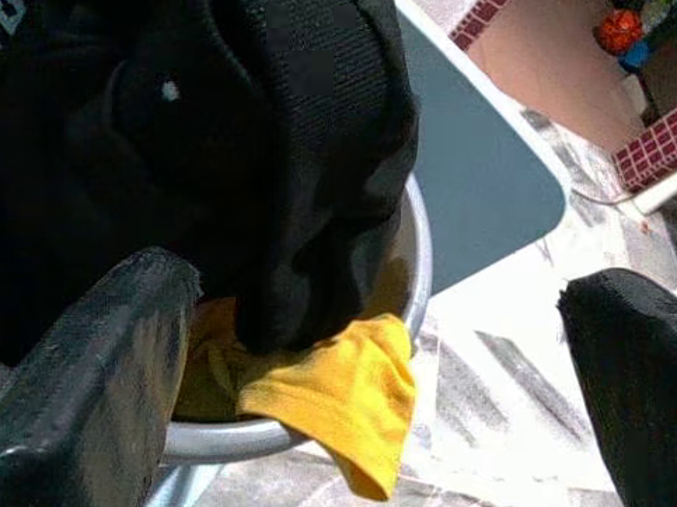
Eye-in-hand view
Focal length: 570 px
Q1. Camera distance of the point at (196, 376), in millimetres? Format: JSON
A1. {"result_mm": 341}

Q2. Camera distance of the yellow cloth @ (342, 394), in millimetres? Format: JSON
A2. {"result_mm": 285}

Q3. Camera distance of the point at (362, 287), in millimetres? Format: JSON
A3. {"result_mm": 280}

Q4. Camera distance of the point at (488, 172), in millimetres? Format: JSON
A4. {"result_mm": 456}

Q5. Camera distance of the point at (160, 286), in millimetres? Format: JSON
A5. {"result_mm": 85}

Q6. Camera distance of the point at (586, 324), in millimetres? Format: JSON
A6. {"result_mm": 92}

